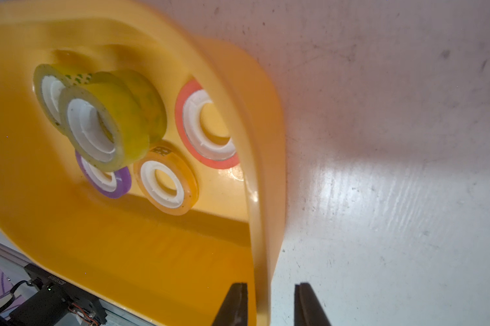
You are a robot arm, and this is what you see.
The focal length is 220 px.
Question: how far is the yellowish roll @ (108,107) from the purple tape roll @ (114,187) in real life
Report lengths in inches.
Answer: approx 3.9 inches

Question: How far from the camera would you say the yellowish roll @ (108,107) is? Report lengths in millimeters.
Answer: 127 millimeters or so.

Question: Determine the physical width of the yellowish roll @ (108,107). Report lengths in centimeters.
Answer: About 5.3 centimeters.

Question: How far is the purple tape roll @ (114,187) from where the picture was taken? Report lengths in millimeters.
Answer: The camera is 197 millimeters from the purple tape roll @ (114,187).

